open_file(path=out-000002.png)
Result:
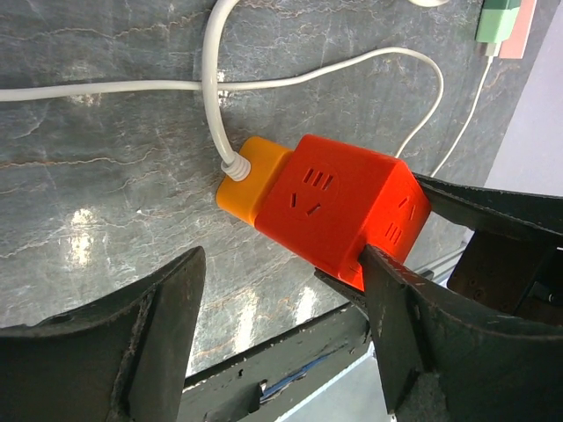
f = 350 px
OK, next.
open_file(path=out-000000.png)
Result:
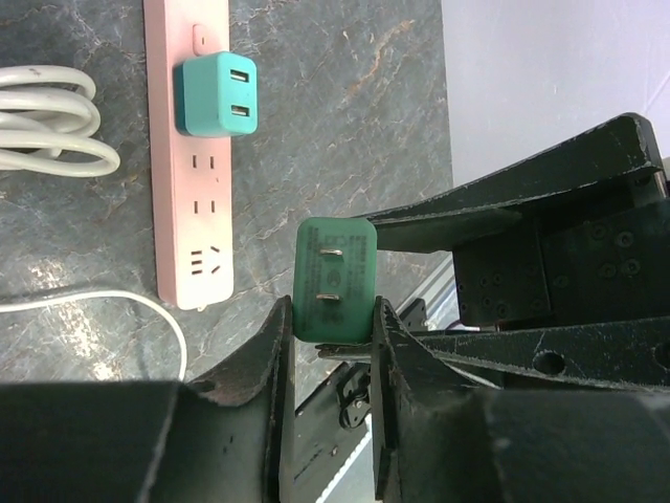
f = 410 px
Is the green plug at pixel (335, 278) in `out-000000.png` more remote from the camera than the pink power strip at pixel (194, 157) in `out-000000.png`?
No
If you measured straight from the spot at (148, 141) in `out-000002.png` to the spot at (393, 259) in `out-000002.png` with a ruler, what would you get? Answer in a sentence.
A straight line from the spot at (148, 141) in `out-000002.png` to the spot at (393, 259) in `out-000002.png` would be 123 millimeters long.
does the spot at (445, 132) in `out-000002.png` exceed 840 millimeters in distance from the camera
No
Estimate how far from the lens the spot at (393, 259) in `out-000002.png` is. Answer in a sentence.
Along the camera's viewing axis, the spot at (393, 259) in `out-000002.png` is 125 millimeters out.
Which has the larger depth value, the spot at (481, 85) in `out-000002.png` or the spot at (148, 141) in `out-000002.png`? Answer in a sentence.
Of the spot at (481, 85) in `out-000002.png` and the spot at (148, 141) in `out-000002.png`, the one with the larger depth is the spot at (481, 85) in `out-000002.png`.
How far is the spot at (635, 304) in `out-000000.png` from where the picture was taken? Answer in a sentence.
Looking through the camera, the spot at (635, 304) in `out-000000.png` is about 139 millimeters away.
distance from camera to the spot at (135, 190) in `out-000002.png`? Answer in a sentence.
The camera is separated from the spot at (135, 190) in `out-000002.png` by 168 millimeters.
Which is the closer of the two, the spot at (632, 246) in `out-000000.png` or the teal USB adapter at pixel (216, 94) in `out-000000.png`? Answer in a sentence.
Between the teal USB adapter at pixel (216, 94) in `out-000000.png` and the spot at (632, 246) in `out-000000.png`, the nearer to the camera turns out to be the spot at (632, 246) in `out-000000.png`.
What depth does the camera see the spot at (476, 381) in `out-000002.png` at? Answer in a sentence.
The spot at (476, 381) in `out-000002.png` appears at a camera distance of 61 millimeters.
